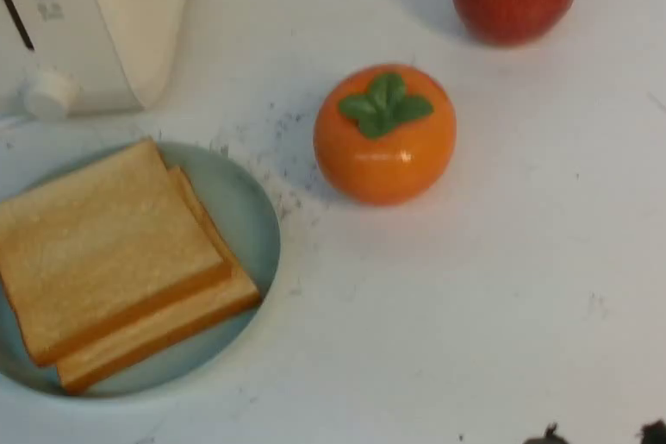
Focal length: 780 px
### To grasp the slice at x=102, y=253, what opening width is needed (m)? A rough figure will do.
0.11m

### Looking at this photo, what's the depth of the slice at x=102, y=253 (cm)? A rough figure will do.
44cm

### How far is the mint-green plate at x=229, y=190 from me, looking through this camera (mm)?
484mm

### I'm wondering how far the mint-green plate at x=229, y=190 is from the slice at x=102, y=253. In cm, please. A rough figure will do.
9cm

